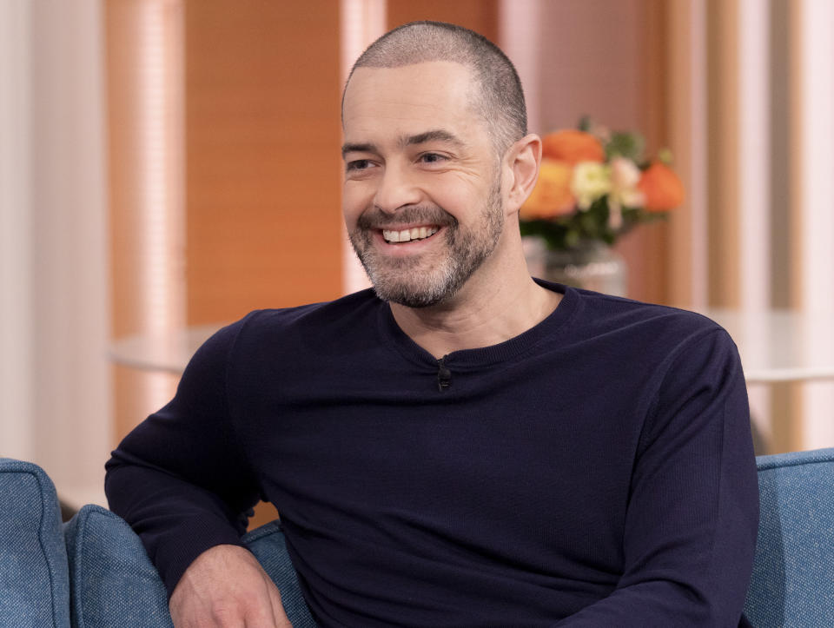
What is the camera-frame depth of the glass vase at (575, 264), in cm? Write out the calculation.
Edge pixels: (524, 251), (627, 274)
Real size across the line of sight ~ 9.5 cm
Size in the image = sqrt((627 - 524)**2 + (274 - 251)**2) = 106 px
Focal length ~ 7500 px
Distance from the camera = focal length * real size / size in the image = 7500 * 9.5 / 106 = 672.2 cm
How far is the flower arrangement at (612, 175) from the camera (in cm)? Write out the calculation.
Edge pixels: (527, 198), (683, 198)
Real size across the line of sight ~ 14.0 cm
Size in the image = 683 - 527 = 156 px
Distance from the camera = focal length * real size / size in the image = 7500 * 14.0 / 156 = 673.1 cm
